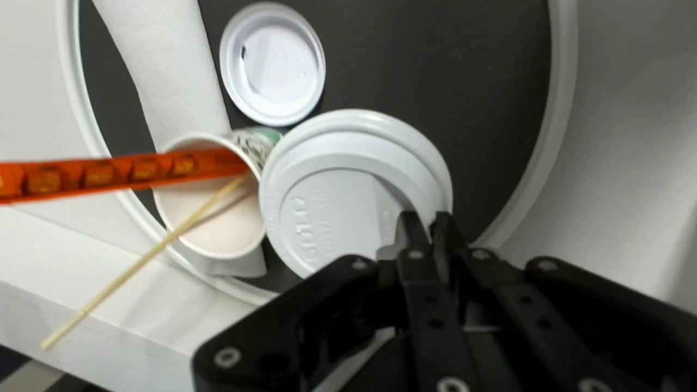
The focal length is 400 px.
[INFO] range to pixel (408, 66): 316 mm
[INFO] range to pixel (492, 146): 324 mm
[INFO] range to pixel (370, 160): 158 mm
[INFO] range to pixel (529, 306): 95 mm
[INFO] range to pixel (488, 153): 326 mm
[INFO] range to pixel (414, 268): 120 mm
